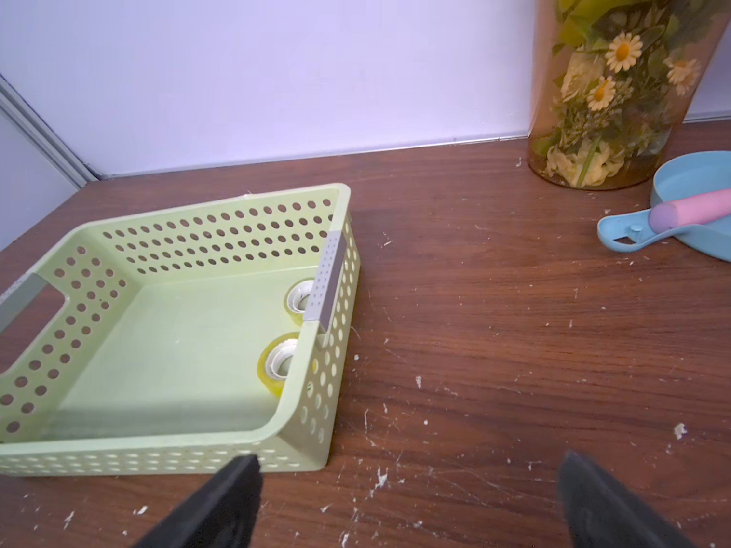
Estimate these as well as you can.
How far is the pale green storage box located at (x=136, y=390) from my fingertips? In millimeters, please.

The distance from the fingertips to the pale green storage box is 320 millimeters.

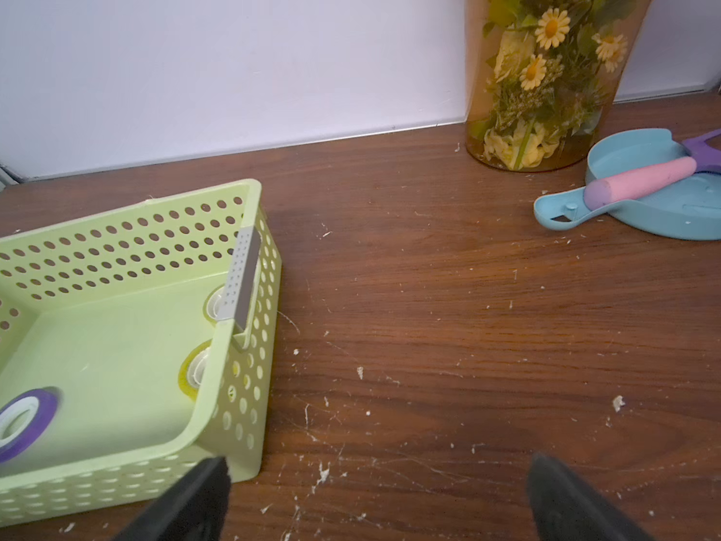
How far is the blue dustpan from my fingertips? In millimeters, please.

The distance from the fingertips to the blue dustpan is 367 millimeters.

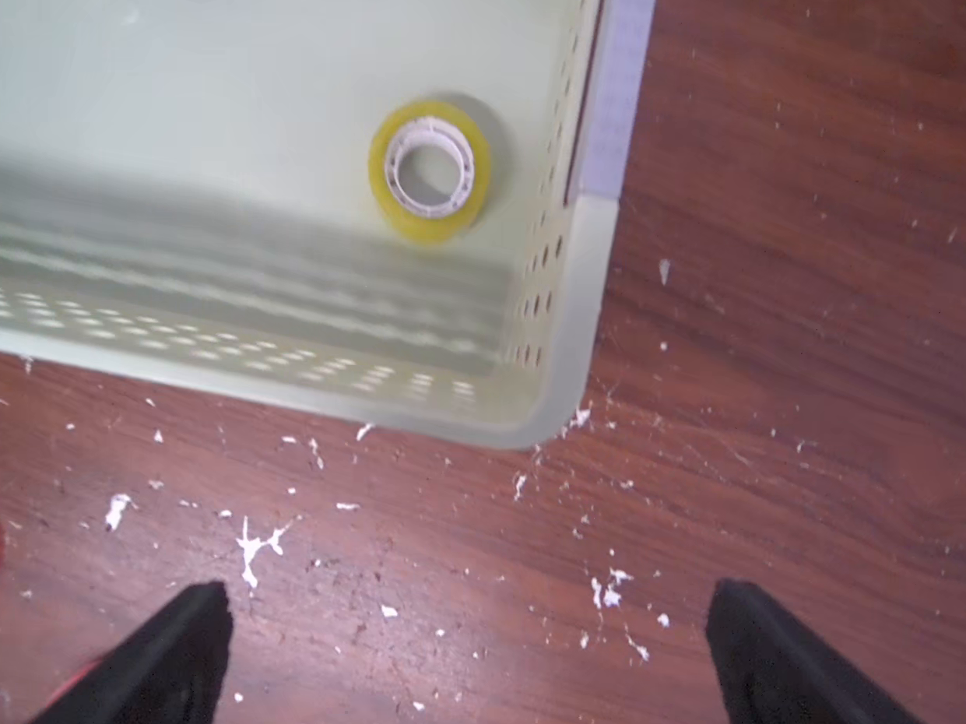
How far is the pale green storage box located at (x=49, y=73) from my fingertips? In millimeters, please.

The distance from the fingertips to the pale green storage box is 263 millimeters.

